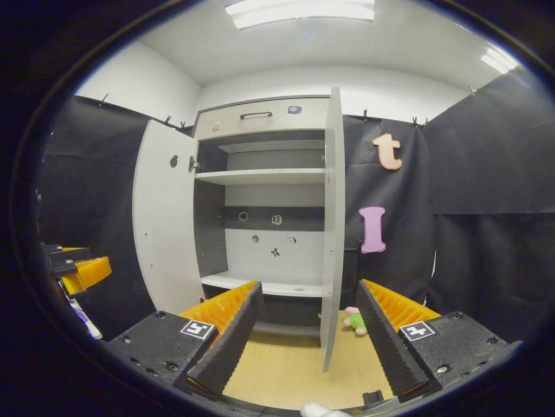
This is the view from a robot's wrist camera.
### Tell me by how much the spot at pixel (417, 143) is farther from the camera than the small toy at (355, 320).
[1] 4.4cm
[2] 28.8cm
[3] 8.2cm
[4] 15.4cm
2

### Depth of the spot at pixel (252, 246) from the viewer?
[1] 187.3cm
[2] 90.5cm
2

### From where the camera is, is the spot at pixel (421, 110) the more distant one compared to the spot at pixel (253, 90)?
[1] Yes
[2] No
2

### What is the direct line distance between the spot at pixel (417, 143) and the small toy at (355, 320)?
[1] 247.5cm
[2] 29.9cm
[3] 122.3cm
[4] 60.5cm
3

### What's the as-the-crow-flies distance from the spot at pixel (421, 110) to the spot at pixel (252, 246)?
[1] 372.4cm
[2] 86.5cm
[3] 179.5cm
3

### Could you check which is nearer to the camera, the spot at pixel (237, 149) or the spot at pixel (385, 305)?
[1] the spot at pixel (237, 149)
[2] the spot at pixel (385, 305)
2

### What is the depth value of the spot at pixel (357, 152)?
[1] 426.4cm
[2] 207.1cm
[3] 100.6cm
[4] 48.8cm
3

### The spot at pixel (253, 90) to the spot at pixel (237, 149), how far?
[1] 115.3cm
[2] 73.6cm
1

